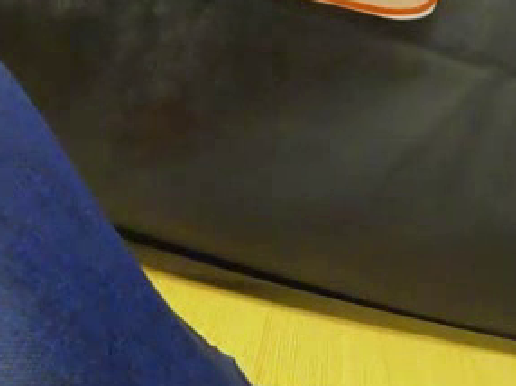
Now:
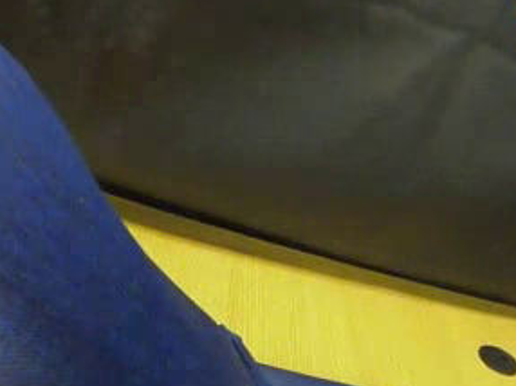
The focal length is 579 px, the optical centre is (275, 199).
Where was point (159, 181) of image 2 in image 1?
[193, 233]
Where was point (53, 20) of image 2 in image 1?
[74, 74]
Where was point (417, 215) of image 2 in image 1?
[458, 260]
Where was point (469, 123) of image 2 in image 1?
[507, 162]
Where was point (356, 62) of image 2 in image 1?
[381, 104]
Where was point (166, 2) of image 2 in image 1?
[183, 52]
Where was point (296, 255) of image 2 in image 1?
[335, 303]
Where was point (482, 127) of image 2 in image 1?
out of view
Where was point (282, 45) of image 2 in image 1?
[303, 91]
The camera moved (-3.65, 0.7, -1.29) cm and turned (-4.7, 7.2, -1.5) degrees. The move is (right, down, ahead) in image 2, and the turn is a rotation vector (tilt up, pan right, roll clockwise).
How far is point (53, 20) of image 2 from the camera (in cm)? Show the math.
Match in image 1: (74, 74)
Lens distortion: too large to triangulate
Estimated depth: about 42.6 cm
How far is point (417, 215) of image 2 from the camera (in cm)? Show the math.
Match in image 1: (458, 260)
Lens distortion: too large to triangulate
Estimated depth: about 55.9 cm
